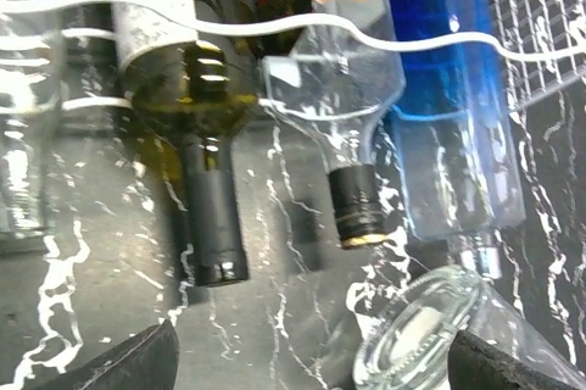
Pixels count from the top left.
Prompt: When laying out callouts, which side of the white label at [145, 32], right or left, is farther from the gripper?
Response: left

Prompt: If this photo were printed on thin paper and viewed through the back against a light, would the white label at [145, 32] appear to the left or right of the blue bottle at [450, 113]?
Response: right

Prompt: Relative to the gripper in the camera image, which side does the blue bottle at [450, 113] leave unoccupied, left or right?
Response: left

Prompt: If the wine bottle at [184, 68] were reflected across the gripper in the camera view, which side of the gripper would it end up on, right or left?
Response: right

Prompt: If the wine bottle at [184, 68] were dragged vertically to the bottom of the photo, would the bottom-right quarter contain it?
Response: no

